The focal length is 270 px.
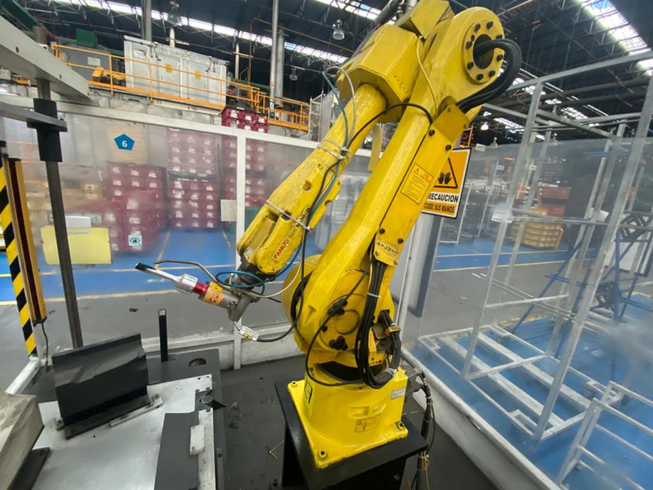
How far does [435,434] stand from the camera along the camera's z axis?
257cm

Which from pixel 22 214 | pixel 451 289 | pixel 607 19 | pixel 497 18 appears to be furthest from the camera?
pixel 607 19

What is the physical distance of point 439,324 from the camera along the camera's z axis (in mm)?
3238

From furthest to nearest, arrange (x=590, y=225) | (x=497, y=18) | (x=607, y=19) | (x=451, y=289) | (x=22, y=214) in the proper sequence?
(x=607, y=19)
(x=451, y=289)
(x=590, y=225)
(x=22, y=214)
(x=497, y=18)

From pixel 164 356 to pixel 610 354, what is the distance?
339 centimetres

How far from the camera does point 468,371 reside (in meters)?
2.81

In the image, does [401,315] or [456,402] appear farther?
[401,315]

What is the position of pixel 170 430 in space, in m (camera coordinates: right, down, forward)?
(-0.79, 0.95, 1.35)

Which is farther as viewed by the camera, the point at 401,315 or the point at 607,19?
the point at 607,19

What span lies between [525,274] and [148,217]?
422 cm

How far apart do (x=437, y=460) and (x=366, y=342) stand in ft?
6.57

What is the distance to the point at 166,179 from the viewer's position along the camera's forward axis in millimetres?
2605

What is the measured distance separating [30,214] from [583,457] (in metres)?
4.92

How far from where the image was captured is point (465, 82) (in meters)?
1.11

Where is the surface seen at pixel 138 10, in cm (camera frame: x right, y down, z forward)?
(-667, -830, 940)

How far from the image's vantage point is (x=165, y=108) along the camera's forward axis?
727 centimetres

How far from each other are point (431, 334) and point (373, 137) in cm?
271

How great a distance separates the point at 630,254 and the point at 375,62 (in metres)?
3.39

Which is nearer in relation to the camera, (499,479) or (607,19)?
(499,479)

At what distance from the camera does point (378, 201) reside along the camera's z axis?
1137 millimetres

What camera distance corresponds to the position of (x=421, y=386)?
1682 mm

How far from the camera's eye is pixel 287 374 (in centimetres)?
298

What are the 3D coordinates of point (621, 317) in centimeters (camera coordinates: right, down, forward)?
(231, 57, 208)
